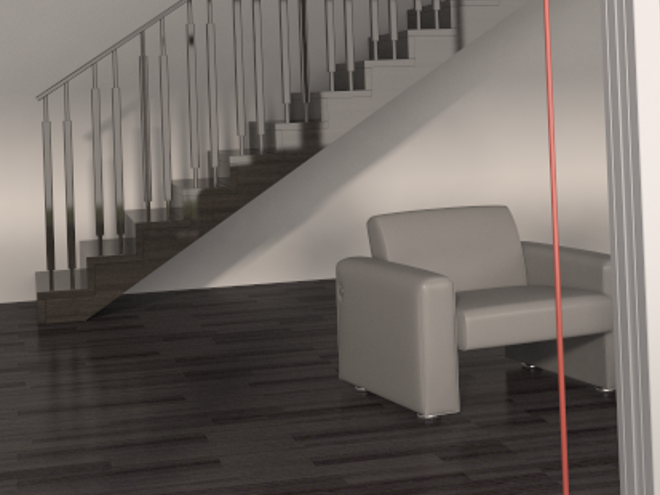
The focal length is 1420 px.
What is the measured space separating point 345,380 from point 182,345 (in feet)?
4.84

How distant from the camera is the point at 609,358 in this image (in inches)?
220

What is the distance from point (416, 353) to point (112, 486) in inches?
48.2

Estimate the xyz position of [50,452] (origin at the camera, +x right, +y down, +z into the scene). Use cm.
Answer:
(-98, 71, 520)

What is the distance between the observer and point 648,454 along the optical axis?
8.95 ft

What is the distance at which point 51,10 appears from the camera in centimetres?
893

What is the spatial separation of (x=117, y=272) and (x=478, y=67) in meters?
2.93

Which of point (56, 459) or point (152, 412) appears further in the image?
point (152, 412)

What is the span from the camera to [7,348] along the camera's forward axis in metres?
7.38

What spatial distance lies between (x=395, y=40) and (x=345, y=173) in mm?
1290

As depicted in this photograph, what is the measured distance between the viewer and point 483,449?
4.92 metres

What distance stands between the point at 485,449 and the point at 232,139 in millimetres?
4700

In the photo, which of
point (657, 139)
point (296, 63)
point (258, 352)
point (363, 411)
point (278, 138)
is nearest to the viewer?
point (657, 139)

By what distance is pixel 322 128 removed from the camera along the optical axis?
8.36m

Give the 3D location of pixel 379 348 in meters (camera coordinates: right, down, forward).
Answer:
(0.20, 0.39, 5.60)

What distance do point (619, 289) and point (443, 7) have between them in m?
6.01

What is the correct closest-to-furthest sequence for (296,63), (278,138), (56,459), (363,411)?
(56,459) → (363,411) → (278,138) → (296,63)

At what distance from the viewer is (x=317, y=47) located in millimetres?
9312

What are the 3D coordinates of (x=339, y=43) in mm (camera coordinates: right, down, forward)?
(61, -1348, 9341)

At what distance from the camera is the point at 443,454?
4.89m

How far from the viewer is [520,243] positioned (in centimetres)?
611

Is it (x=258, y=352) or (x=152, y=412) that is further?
(x=258, y=352)

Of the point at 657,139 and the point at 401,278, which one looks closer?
the point at 657,139
